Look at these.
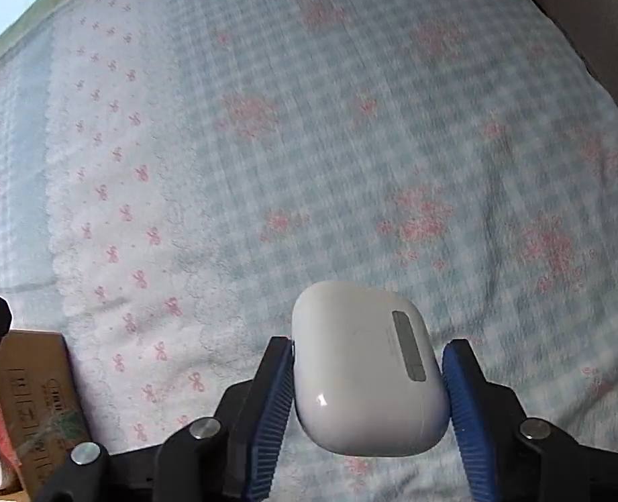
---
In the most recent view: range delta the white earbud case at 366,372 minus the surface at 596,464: 4.6 cm.
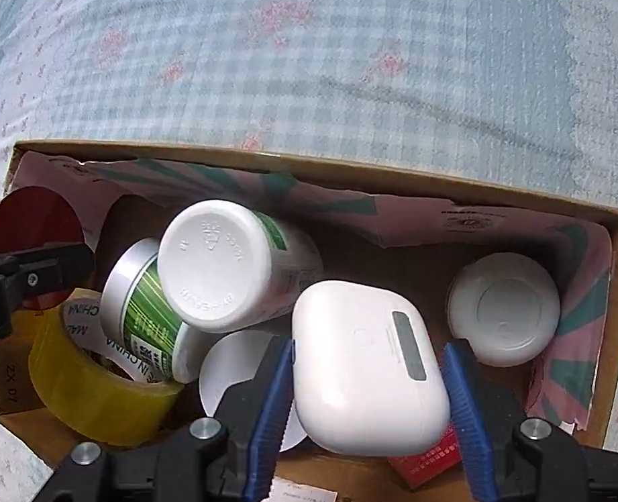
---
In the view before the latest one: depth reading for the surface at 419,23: 31.5 cm.
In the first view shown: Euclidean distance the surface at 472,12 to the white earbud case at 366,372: 35.1 cm.
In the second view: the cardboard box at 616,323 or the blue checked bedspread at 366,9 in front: The cardboard box.
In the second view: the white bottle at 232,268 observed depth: 14.4 cm.
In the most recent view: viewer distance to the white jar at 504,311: 17.0 cm.
